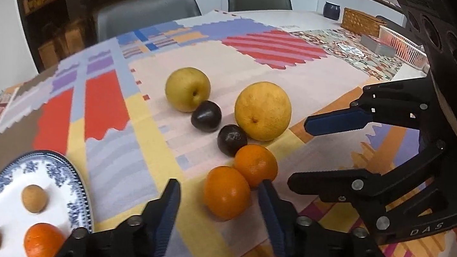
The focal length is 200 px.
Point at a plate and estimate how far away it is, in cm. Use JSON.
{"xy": [71, 210], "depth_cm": 11.6}
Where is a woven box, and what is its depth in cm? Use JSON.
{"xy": [359, 22], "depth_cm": 52.8}
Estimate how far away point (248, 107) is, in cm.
15.2
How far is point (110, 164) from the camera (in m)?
0.161
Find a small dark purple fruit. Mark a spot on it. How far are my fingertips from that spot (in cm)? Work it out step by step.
Where the fingertips would meet: at (219, 185), depth ≈ 13.1 cm
Small dark purple fruit: at (233, 137), depth ≈ 15.6 cm
Forward = object depth − fingertip depth = 15.6 − 13.1 = 2.5 cm
Right of the fingertips ≈ 1.1 cm
Down from the fingertips ≈ -3.2 cm
Distance = √(forward² + right² + down²) = √(2.5² + 1.1² + (-3.2)²) = 4.2 cm
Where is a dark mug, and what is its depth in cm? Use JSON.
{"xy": [332, 11], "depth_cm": 69.0}
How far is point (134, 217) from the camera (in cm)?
7.6
